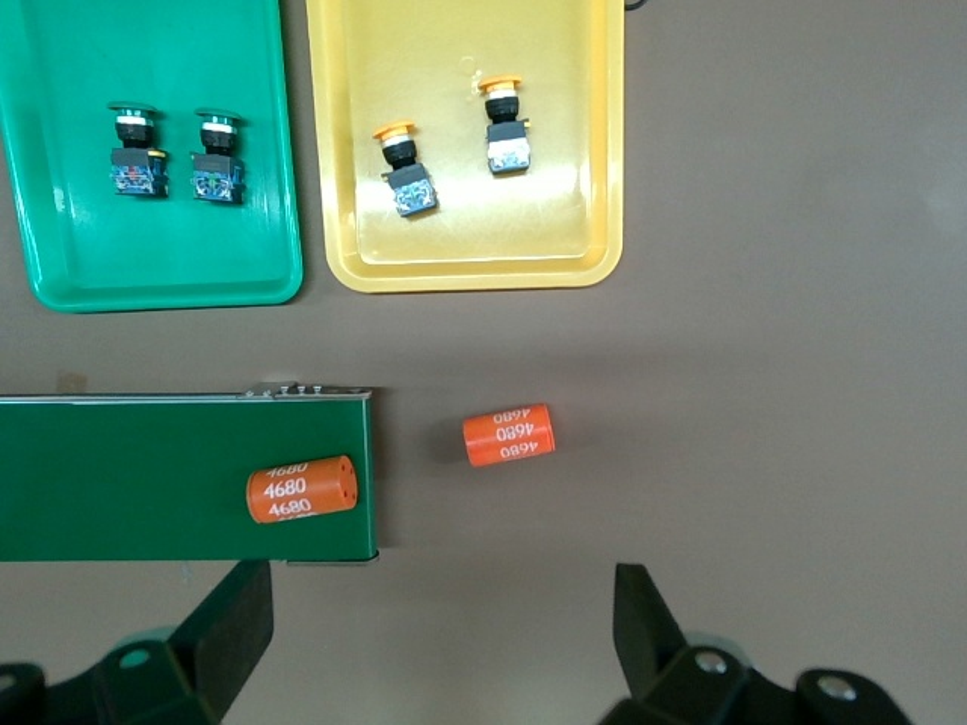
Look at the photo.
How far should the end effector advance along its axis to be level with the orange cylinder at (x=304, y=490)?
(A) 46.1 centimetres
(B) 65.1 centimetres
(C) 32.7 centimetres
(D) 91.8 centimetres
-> C
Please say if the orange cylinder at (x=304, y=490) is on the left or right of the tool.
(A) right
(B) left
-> B
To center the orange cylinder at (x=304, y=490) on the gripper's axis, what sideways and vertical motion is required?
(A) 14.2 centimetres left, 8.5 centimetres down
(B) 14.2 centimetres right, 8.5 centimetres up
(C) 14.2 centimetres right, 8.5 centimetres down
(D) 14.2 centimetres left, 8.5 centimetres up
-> A
